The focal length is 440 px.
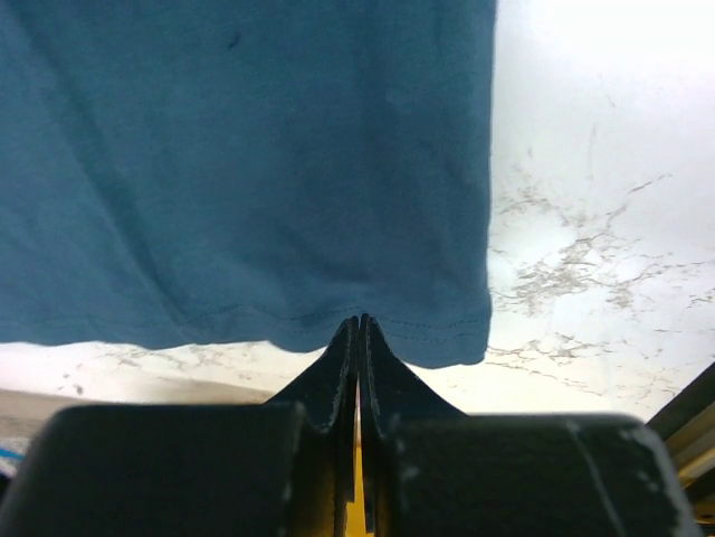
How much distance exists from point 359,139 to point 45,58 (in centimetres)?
9.1

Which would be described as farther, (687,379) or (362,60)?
(687,379)

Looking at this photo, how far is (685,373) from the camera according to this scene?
0.600 ft

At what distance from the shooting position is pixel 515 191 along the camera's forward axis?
135 millimetres

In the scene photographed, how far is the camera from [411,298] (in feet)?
0.54

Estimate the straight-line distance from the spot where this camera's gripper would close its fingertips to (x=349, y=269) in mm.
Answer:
24

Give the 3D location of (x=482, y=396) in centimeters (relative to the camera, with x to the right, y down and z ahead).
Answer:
(5.9, 6.3, 22.0)

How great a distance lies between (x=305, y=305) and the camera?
0.586 ft

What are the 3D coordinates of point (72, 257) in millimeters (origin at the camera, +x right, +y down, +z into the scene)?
(-127, -5, 188)

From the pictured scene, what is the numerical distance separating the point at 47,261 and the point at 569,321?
0.22 meters

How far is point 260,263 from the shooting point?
167 mm

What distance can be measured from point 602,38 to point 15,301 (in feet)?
0.89

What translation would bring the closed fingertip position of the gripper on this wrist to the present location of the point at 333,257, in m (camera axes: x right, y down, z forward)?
(-0.009, -0.023, 0.012)

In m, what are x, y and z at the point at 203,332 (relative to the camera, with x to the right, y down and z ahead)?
(-0.073, 0.028, 0.198)

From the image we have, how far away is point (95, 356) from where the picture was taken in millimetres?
251

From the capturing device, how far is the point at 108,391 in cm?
28.1

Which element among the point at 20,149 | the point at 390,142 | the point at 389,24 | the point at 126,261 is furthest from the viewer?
the point at 126,261

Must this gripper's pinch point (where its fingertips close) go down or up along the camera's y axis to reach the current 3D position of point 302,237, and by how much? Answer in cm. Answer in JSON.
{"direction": "up", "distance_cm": 3.0}

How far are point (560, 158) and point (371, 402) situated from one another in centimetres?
9.1

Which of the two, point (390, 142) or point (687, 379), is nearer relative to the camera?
point (390, 142)

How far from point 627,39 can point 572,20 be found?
0.046 ft

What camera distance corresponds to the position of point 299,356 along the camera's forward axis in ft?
0.72

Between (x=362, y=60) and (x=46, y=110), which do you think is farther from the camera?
(x=46, y=110)

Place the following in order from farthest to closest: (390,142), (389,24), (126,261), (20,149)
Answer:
(126,261) → (20,149) → (390,142) → (389,24)

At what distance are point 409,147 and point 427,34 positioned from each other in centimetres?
3.0

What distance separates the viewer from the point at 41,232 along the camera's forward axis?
180mm

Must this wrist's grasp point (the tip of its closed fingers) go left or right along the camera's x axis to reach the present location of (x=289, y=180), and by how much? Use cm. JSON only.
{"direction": "left", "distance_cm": 2.2}
